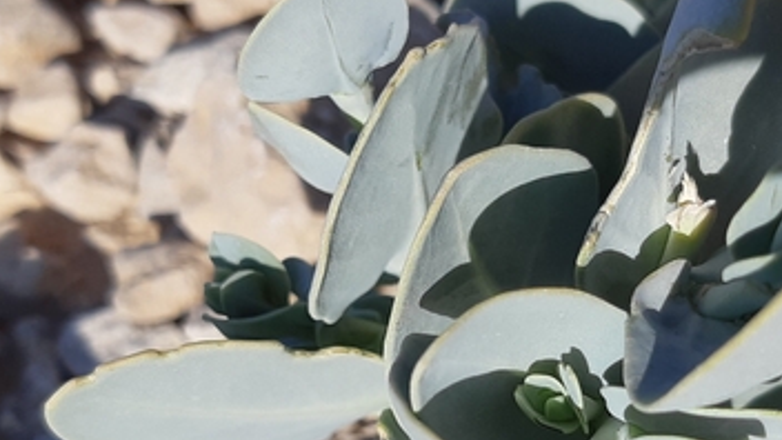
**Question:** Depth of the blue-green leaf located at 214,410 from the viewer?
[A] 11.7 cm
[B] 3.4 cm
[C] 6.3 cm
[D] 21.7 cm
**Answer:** D

